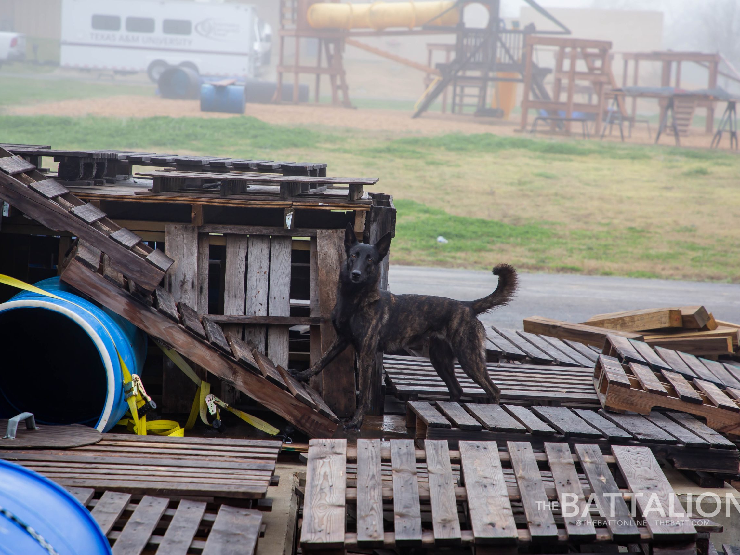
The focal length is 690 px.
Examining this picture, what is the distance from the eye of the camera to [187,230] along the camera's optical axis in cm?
516

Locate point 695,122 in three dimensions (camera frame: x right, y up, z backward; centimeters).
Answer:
(2206, 1053, -4707)

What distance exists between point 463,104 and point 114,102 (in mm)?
19101

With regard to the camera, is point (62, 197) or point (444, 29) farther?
point (444, 29)

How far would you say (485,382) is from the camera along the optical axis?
17.1 ft

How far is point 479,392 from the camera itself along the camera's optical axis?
18.2 feet

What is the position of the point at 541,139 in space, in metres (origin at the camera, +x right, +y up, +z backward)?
(7.33, 5.87, -29.55)

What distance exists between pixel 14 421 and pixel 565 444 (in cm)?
334

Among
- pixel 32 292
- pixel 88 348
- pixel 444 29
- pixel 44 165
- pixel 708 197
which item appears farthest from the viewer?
pixel 444 29

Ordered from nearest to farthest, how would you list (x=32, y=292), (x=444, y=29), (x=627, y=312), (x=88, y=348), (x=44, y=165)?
1. (x=32, y=292)
2. (x=88, y=348)
3. (x=627, y=312)
4. (x=44, y=165)
5. (x=444, y=29)

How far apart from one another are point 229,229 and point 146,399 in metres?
1.41

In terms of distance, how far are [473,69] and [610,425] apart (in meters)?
34.2

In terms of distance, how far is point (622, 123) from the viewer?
34.6m

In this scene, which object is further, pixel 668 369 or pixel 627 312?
pixel 627 312

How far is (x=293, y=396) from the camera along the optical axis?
15.1ft

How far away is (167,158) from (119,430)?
95.2 inches

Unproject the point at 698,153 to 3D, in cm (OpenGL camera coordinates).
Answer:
(1323, 498, -2800)

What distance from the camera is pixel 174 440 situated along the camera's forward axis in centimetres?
436

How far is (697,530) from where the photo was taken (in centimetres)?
384

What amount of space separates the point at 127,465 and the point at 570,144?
27192mm

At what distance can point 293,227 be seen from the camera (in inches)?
212

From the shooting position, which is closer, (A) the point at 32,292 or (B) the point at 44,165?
(A) the point at 32,292

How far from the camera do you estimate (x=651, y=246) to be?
1762 cm
